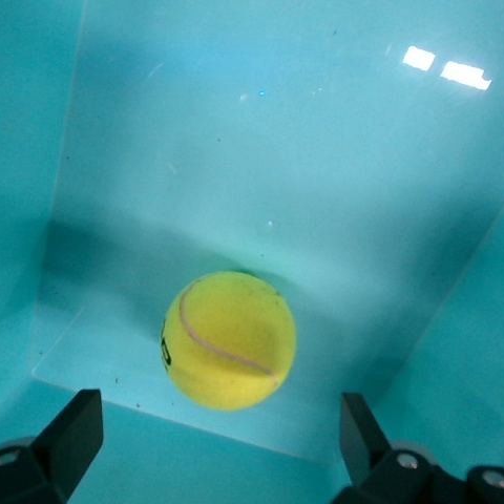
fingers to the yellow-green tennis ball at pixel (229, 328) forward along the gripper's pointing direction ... 0.009 m
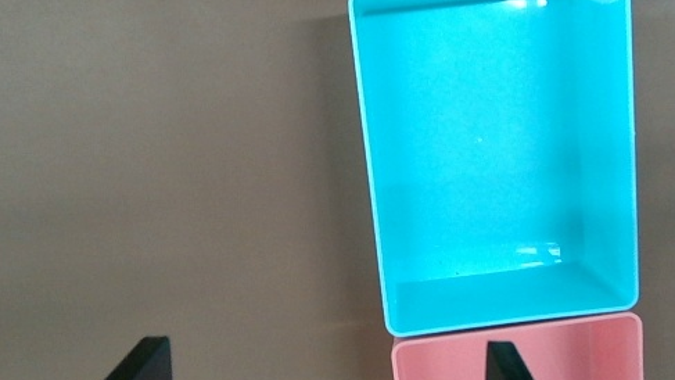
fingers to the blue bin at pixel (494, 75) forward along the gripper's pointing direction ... 0.411 m
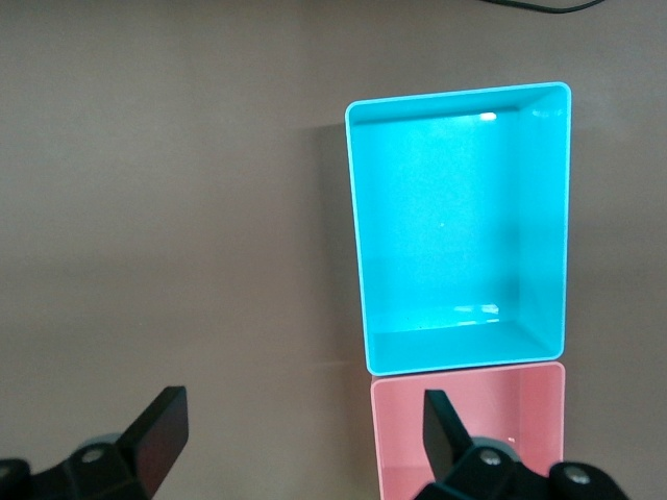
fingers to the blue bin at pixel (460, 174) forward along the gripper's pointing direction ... 0.387 m
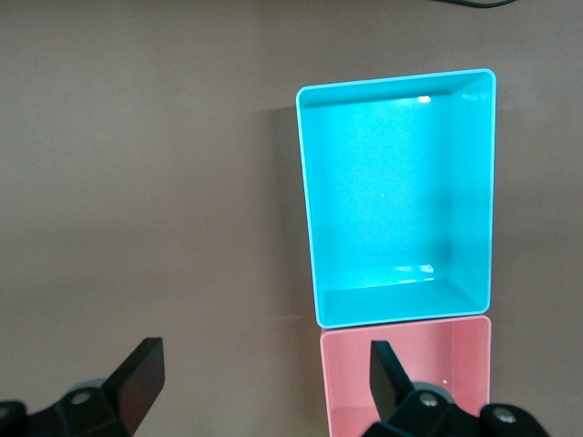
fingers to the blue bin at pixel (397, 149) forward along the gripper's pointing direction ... 0.383 m
